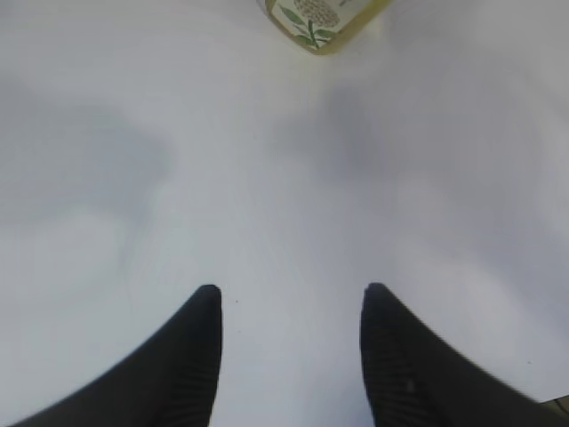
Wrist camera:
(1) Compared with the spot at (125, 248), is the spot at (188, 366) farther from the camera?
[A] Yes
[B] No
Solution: B
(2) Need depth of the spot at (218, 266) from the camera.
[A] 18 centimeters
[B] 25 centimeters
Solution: B
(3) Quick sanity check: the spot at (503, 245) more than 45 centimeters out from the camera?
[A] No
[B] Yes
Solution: A
